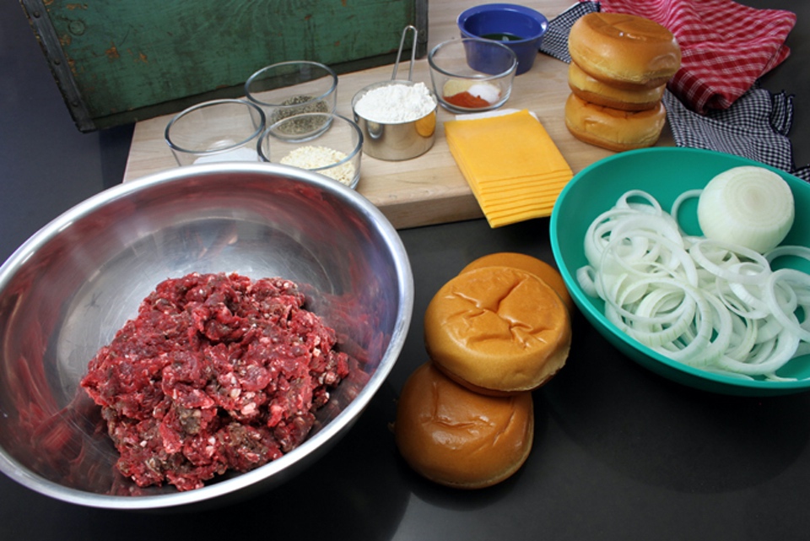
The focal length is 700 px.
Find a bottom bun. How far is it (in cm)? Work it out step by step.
Pixel: (461, 430)
Edges: (397, 410), (529, 451)
Apparent size = sqrt((529 - 397)^2 + (451 - 410)^2) = 138 px
True size ≈ 8.6 cm
Depth = focal length * true size / apparent size = 700 * 8.6 / 138 = 43.6 cm
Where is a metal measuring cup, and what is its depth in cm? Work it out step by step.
Pixel: (397, 132)
Edges: (392, 160), (406, 27)
Apparent size = sqrt((406 - 392)^2 + (160 - 27)^2) = 134 px
True size ≈ 12.4 cm
Depth = focal length * true size / apparent size = 700 * 12.4 / 134 = 64.8 cm
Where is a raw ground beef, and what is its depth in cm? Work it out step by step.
Pixel: (213, 377)
Edges: (107, 425), (330, 329)
Apparent size = sqrt((330 - 107)^2 + (425 - 329)^2) = 243 px
True size ≈ 14.5 cm
Depth = focal length * true size / apparent size = 700 * 14.5 / 243 = 41.8 cm
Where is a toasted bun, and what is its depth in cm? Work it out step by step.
Pixel: (497, 329)
Edges: (424, 319), (569, 341)
Apparent size = sqrt((569 - 424)^2 + (341 - 319)^2) = 147 px
True size ≈ 9.3 cm
Depth = focal length * true size / apparent size = 700 * 9.3 / 147 = 44.3 cm
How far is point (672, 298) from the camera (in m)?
0.500
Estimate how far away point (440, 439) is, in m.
0.427
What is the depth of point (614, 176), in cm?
58.7
